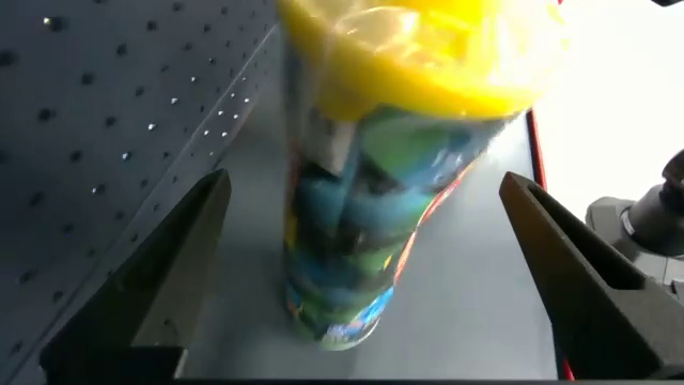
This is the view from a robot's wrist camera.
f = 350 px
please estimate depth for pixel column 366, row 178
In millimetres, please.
About 91mm.
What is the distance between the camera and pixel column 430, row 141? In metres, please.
The camera is 0.079m from pixel column 430, row 141.
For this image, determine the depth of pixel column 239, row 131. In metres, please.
It's about 0.325m away.
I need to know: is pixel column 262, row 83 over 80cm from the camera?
no
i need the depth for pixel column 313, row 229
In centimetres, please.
Maybe 11.9cm.
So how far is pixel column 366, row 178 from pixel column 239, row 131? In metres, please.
It's about 0.262m.
